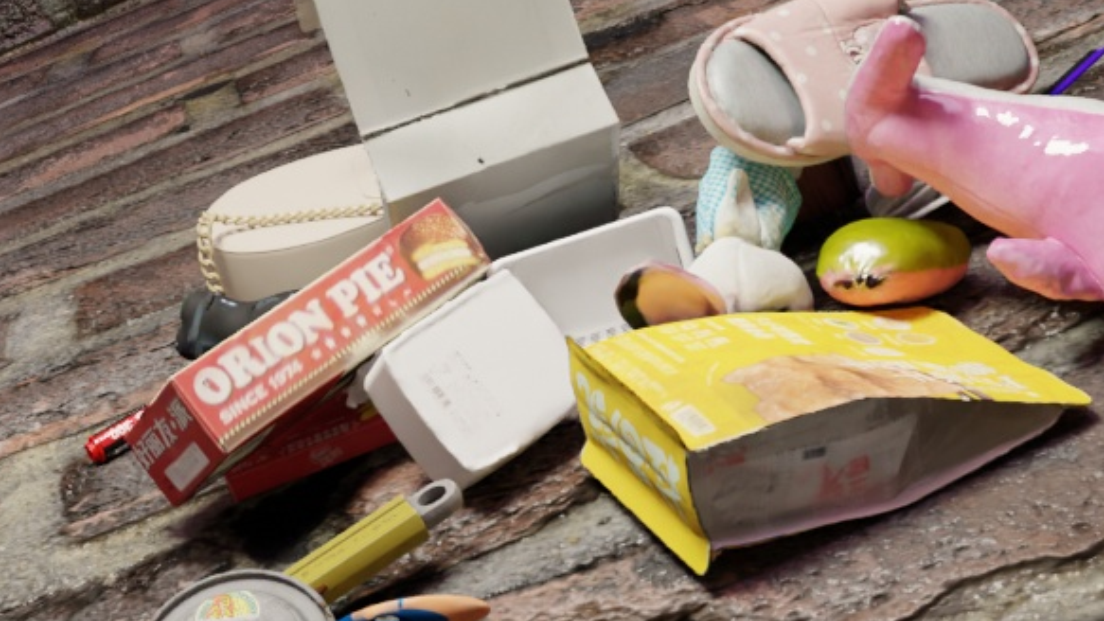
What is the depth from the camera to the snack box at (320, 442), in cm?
115.8
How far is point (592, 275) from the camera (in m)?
1.113
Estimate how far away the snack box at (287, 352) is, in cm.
110.5
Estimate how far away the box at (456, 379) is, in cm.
107.0
